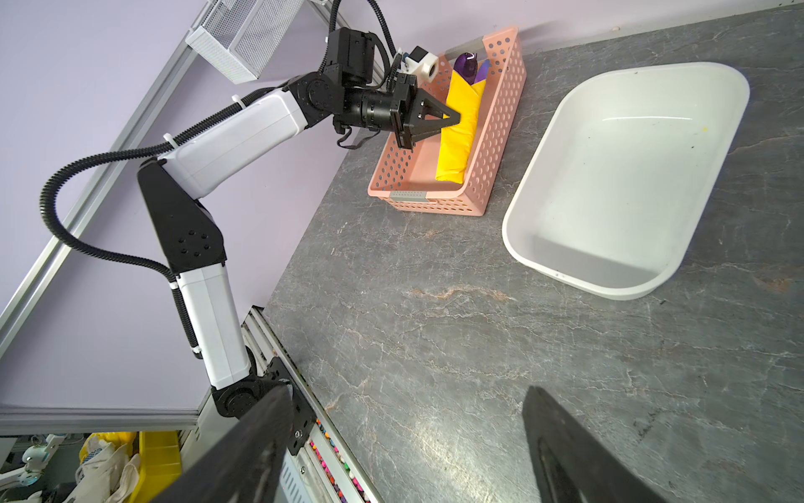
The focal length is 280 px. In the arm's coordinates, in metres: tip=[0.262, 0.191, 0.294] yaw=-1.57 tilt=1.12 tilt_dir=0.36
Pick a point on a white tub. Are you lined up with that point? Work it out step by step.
White tub: pixel (609, 174)
Where the gripper would land if lowered vertically: (563, 412)
Offset right in the picture ≈ 0.118 m
Offset up in the picture ≈ 0.243 m
Picture right, in the arm's axes = (cos(yaw), sin(yaw)) = (cos(-1.57), sin(-1.57)) = (0.001, -1.000)
Picture up, in the arm's axes = (-sin(yaw), cos(yaw)) = (1.000, 0.001)
Move = offset right × picture right + offset up × picture up = 0.118 × (0.001, -1.000) + 0.243 × (1.000, 0.001) = (0.243, -0.118) m
Target = tip + move = (0.262, 0.191) + (0.243, -0.118) = (0.505, 0.073) m
Distance to move = √(0.243² + (-0.118)²) = 0.270 m
Lined up (within 0.02 m)? 0.270 ≥ 0.02, so no
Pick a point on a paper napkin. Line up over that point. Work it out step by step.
Paper napkin: pixel (457, 143)
Where the gripper would land if lowered vertically: (563, 412)
Offset right in the picture ≈ -0.051 m
Offset up in the picture ≈ 0.346 m
Picture right, in the arm's axes = (cos(yaw), sin(yaw)) = (cos(-1.57), sin(-1.57)) = (0.001, -1.000)
Picture up, in the arm's axes = (-sin(yaw), cos(yaw)) = (1.000, 0.001)
Move = offset right × picture right + offset up × picture up = -0.051 × (0.001, -1.000) + 0.346 × (1.000, 0.001) = (0.346, 0.051) m
Target = tip + move = (0.262, 0.191) + (0.346, 0.051) = (0.608, 0.242) m
Distance to move = √(0.346² + 0.051²) = 0.350 m
Already lined up (within 0.02 m)? 0.350 ≥ 0.02, so no
